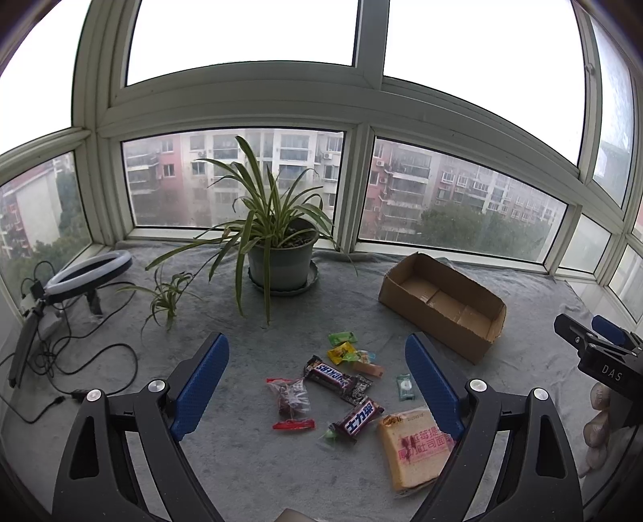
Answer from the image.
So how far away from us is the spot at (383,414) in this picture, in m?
0.299m.
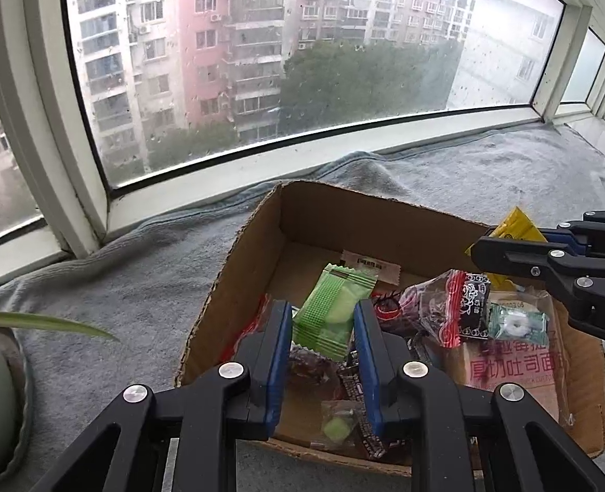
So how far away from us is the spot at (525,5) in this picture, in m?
0.330m.
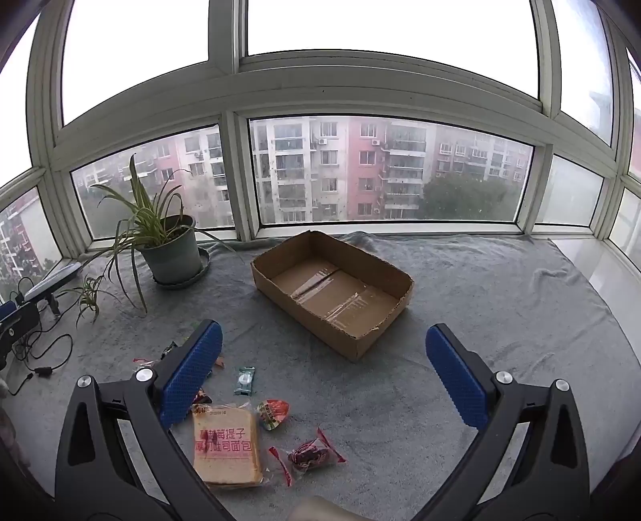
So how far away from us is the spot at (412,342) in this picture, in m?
0.363m.
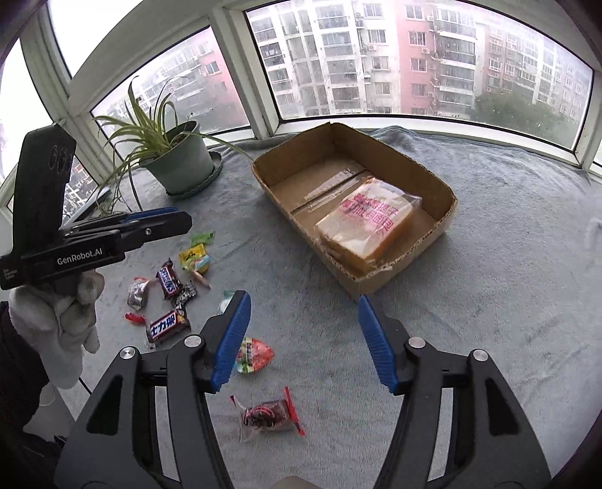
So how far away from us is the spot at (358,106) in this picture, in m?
0.427m.
